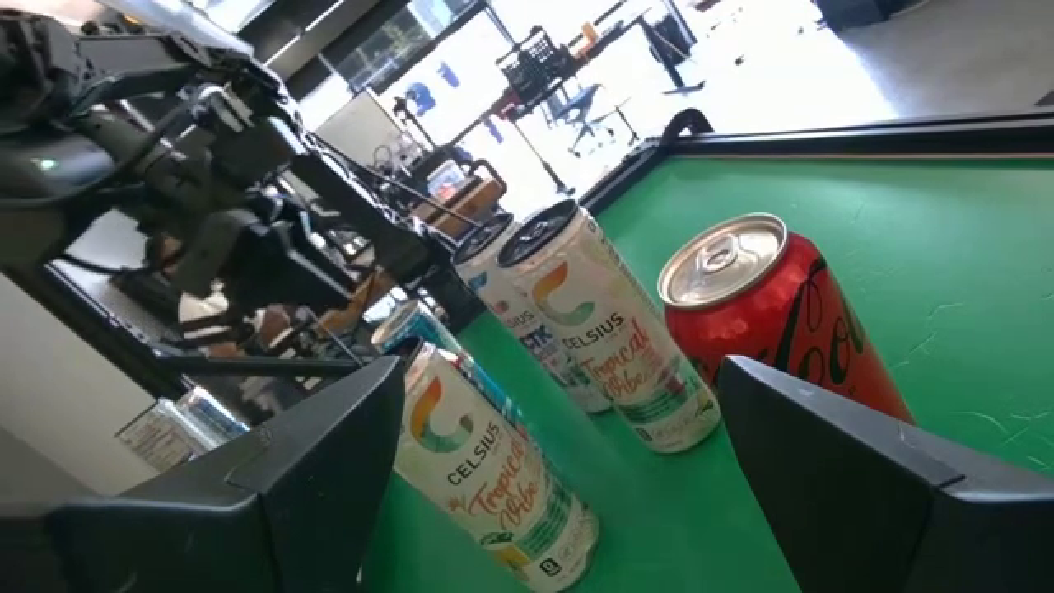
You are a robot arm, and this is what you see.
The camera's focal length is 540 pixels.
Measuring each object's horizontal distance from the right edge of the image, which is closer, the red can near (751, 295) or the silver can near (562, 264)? The red can.
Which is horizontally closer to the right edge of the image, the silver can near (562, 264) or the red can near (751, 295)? The red can.
